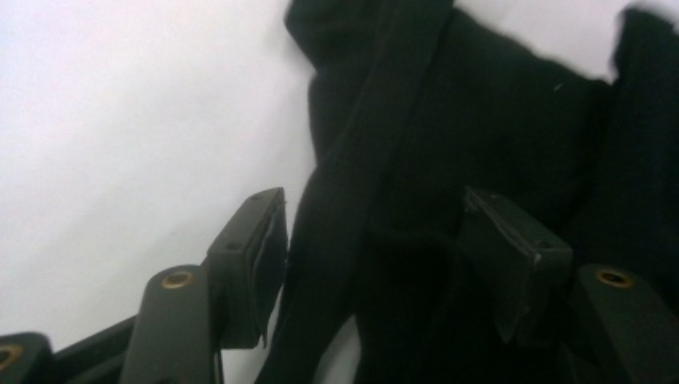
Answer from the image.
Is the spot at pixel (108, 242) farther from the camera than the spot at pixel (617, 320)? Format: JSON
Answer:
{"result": true}
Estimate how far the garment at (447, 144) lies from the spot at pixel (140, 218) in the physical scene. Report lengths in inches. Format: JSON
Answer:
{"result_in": 4.6}
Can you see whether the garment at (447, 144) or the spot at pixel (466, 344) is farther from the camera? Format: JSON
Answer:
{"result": "garment at (447, 144)"}
